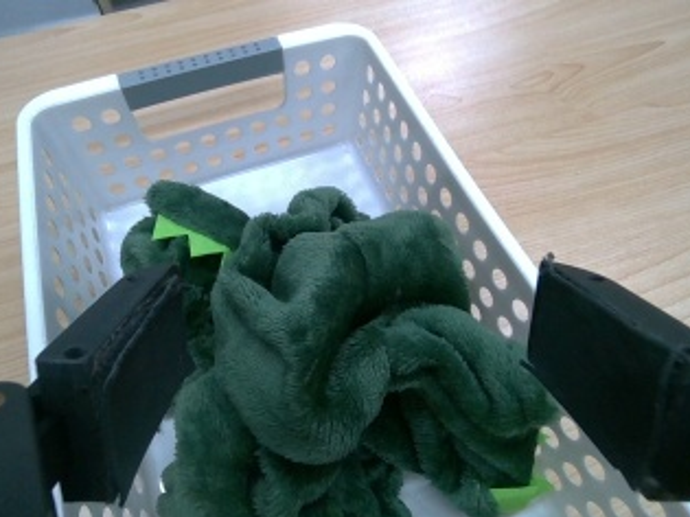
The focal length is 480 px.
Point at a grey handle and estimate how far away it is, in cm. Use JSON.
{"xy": [156, 84], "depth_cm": 22.4}
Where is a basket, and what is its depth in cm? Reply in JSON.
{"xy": [345, 136], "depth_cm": 28.8}
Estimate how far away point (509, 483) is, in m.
0.175
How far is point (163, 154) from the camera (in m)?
0.255
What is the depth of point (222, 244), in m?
0.208
